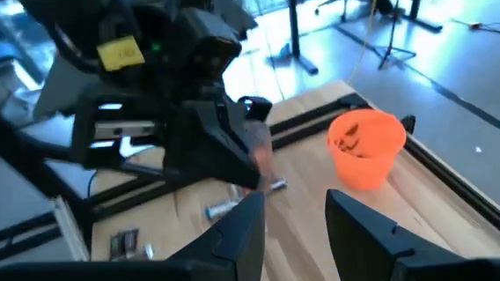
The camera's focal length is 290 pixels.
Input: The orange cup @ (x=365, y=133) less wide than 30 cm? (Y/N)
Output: Y
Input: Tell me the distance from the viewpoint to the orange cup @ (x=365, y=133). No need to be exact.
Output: The camera is separated from the orange cup @ (x=365, y=133) by 25 in.
